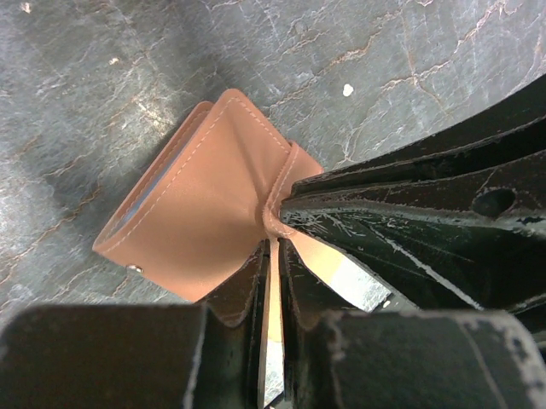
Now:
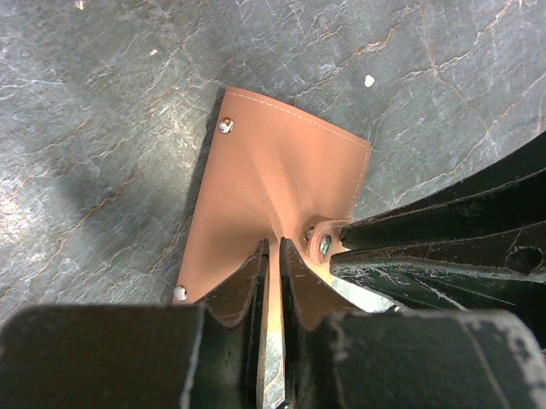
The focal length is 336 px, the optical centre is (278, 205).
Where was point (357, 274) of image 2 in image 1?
moved
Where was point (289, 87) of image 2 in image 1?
[264, 97]
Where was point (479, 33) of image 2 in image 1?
[460, 41]
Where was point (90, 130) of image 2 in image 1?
[41, 147]
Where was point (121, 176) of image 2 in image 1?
[79, 195]
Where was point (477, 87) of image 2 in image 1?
[456, 95]
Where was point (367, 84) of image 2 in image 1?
[345, 94]
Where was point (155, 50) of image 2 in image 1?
[115, 59]
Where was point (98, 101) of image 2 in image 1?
[51, 115]
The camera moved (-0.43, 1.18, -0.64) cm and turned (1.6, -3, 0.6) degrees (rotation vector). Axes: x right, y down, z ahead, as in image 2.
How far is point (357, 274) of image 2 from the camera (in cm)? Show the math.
Match in image 1: it moved, so can't triangulate
Estimated depth ≈ 14.9 cm
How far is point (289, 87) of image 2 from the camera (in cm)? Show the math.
Match in image 1: (264, 97)
Lens distortion: small
Without the rotation = (264, 97) rotated by (-1.6, 3, -0.6) degrees = (281, 107)
Parallax in y = 107 - 87 = 20 px
Pixels from centre = 107 - 205 = -98 px
Depth = (focal length * move down - pixels from centre * move ahead) / parallax = (336 * 1.18 - (-98) * (-0.64)) / 20 = (396.48 - 62.72) / 20 = 333.76 / 20 = 16.7 cm
